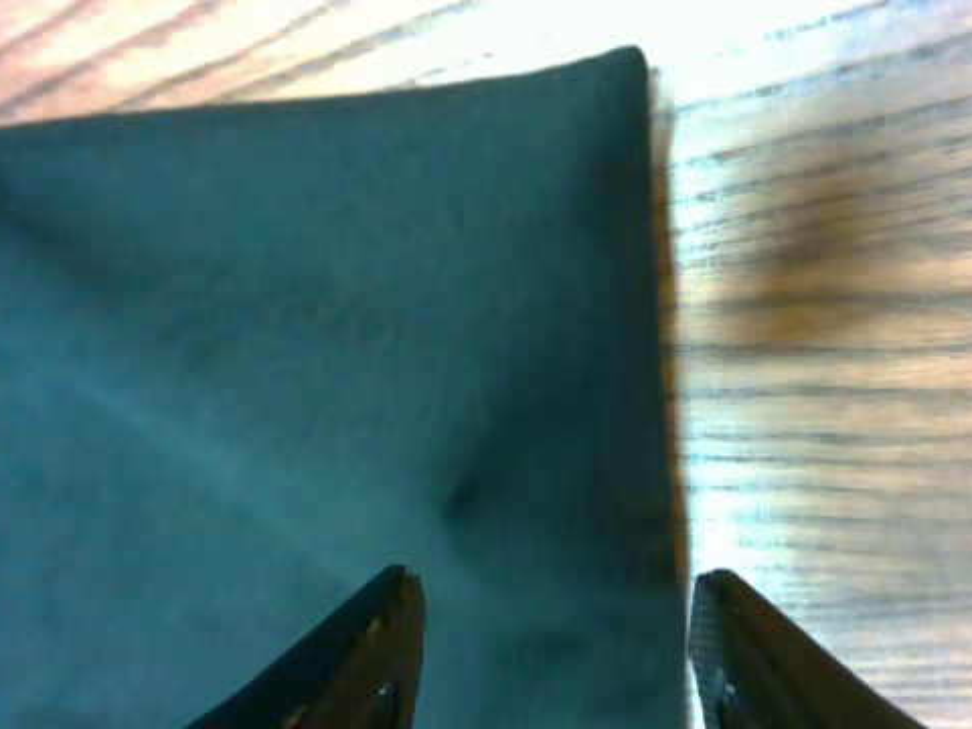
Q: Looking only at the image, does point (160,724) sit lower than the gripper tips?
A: Yes.
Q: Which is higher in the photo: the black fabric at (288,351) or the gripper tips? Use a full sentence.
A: In the photo, the black fabric at (288,351) appears higher than the gripper tips.
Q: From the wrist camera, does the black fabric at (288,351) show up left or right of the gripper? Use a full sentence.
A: Aligning the TCP with the black fabric at (288,351) requires a shift to the left.
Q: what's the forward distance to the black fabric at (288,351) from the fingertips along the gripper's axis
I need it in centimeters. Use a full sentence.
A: In the gripper's forward direction, the gap from the tips to the black fabric at (288,351) measures 5.6 cm.
